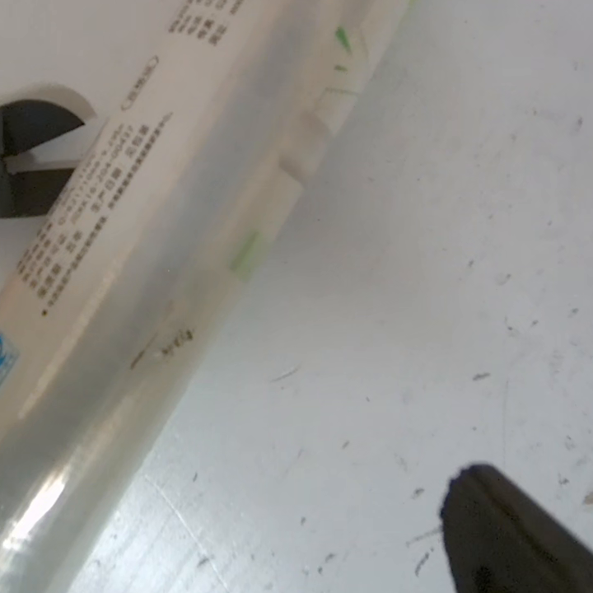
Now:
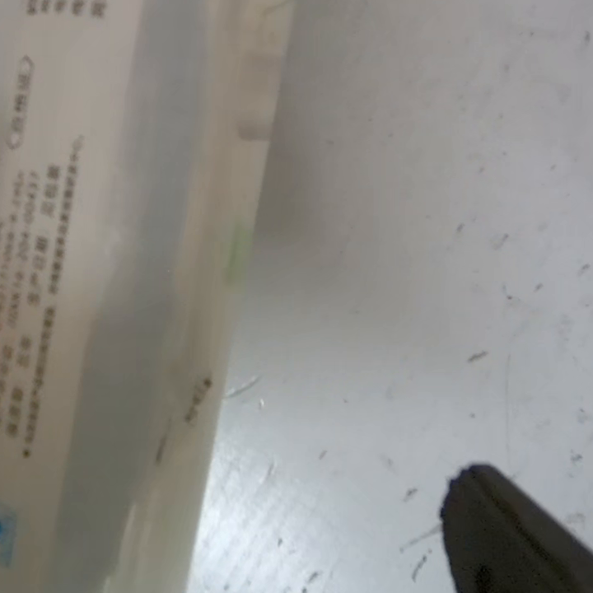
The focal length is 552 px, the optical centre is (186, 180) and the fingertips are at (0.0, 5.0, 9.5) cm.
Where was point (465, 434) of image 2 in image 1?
[468, 444]
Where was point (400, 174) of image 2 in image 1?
[423, 211]
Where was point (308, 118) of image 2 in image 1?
[352, 158]
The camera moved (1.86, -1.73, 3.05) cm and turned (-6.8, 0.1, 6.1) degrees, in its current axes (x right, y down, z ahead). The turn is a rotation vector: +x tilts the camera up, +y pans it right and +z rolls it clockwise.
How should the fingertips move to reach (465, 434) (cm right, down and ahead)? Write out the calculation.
Match in image 1: (468, 444)
Lens distortion: small
With the camera's turn undone = (468, 444) rotated by (6.8, -0.1, -6.1) degrees = (476, 338)
Shift in y = 338 - 434 = -96 px
Pixels from centre = 338 - 180 = 158 px
Depth = (focal length · move down - pixels from centre · move ahead) / shift = (552 · (-1.73) - 158 · 3.05) / (-96) = (-954.96 - 481.9) / (-96) = -1436.86 / (-96) = 15.0 cm
Right of the camera ≈ 7.6 cm
Down from the camera ≈ 6.5 cm
Offset = (right, down, depth) - fingertips = (7.6, 6.5, 15.0) - (0.0, 5.0, 9.5) = (7.6, 1.5, 5.5) cm
Would the fingertips close on that exact spot? no
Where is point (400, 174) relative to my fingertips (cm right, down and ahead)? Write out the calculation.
Match in image 1: (423, 211)
Lens distortion: small
With the camera's turn undone = (423, 211) rotated by (6.8, -0.1, -6.1) degrees = (421, 120)
Shift in y = 120 - 174 = -54 px
Pixels from centre = 120 - 180 = -60 px
Depth = (focal length · move down - pixels from centre · move ahead) / shift = (552 · (-1.73) - (-60) · 3.05) / (-54) = (-954.96 - (-183)) / (-54) = -771.96 / (-54) = 14.3 cm
Right of the camera = (x - centre x) · depth / focal length = (400 - 186) · 14.3 / 552 = 5.5 cm
Down from the camera = (y - centre y) · depth / focal length = (174 - 180) · 14.3 / 552 = -0.2 cm
Offset = (right, down, depth) - fingertips = (5.5, -0.2, 14.3) - (0.0, 5.0, 9.5) = (5.5, -5.2, 4.8) cm
Would the fingertips close on that exact spot? no
